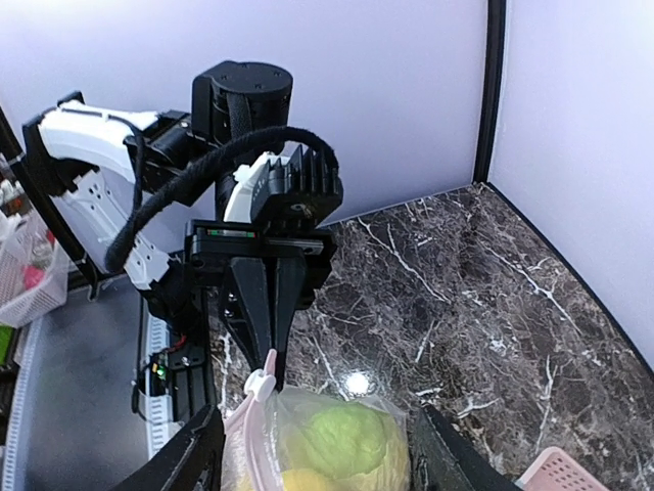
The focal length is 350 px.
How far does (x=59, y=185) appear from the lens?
372mm

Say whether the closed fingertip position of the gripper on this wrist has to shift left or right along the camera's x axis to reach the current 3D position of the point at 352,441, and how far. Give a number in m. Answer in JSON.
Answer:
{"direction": "right", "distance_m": 0.028}

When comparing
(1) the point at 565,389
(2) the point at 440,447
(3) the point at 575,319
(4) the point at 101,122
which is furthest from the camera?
(3) the point at 575,319

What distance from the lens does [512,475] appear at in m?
0.36

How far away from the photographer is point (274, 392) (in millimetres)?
184

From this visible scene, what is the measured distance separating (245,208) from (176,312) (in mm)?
402

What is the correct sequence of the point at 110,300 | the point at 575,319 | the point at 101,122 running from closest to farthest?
the point at 101,122
the point at 575,319
the point at 110,300

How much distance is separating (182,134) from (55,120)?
0.20m

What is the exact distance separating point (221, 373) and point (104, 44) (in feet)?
1.94

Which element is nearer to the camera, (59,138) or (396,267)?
(59,138)

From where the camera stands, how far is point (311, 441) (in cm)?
25.7

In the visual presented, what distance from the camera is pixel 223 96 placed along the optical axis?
21.5 centimetres

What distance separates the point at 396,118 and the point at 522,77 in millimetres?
297

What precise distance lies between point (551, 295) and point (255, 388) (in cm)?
60.3

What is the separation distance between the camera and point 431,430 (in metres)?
0.08

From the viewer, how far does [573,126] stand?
1.663 ft

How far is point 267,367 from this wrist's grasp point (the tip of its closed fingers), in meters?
0.09

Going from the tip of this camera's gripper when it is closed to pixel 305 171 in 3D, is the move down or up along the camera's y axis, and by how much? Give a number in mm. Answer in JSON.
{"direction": "up", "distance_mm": 84}

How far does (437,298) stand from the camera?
59.3 centimetres

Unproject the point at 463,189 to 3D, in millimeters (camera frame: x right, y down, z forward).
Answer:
(357, -138, 800)

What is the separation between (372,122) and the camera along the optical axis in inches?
26.96

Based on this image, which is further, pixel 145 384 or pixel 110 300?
pixel 110 300

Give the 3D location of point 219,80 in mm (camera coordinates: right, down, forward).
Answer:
(-67, -114, 216)

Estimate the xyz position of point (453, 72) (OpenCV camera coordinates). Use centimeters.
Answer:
(29.3, -37.6, 65.5)

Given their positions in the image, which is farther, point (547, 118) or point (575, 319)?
point (547, 118)

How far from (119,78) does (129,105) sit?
5.5cm

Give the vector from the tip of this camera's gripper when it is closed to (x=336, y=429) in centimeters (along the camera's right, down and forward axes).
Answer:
(1.5, 9.9, 16.8)
